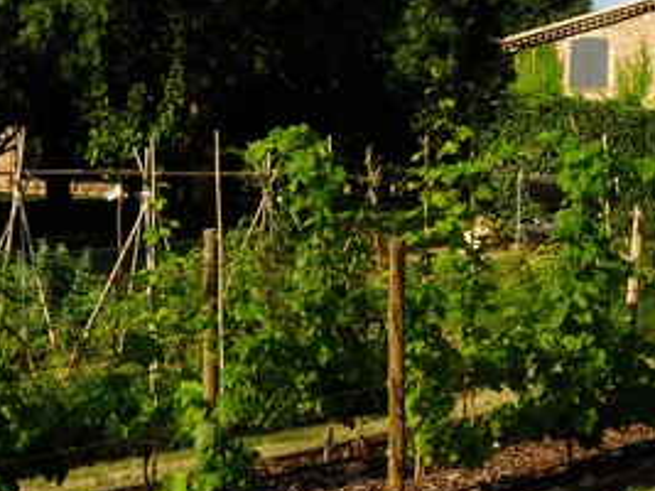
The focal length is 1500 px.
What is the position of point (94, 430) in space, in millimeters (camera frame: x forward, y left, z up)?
(9308, 1432, -1137)

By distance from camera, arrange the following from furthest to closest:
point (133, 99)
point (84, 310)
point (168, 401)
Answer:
point (133, 99), point (84, 310), point (168, 401)

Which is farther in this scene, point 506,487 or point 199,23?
point 199,23

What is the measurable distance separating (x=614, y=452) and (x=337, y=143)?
19719mm

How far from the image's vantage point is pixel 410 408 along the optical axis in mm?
7848

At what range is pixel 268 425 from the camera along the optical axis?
957 cm

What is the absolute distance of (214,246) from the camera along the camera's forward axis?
8.07 metres

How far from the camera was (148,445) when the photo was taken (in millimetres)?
7313

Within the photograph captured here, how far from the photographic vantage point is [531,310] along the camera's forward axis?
8.57 meters

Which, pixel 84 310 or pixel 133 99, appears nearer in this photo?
pixel 84 310

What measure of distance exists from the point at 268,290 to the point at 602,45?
37.2 meters

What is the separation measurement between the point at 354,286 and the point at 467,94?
15178 mm

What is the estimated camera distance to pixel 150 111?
22985 millimetres

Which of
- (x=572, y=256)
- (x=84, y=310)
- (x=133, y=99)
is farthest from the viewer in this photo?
(x=133, y=99)

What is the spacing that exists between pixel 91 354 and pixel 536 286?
3.44 m

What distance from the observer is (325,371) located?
8.20 metres

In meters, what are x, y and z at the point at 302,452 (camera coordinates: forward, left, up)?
(8.91, 0.14, -1.22)

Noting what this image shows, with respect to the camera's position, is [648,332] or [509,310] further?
[648,332]

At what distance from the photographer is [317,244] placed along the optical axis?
8.04m

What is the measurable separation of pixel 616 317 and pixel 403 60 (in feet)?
40.1

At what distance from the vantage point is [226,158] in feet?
87.4

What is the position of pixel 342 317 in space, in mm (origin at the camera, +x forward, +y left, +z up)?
(8225, -82, -396)

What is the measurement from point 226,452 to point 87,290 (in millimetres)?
5387
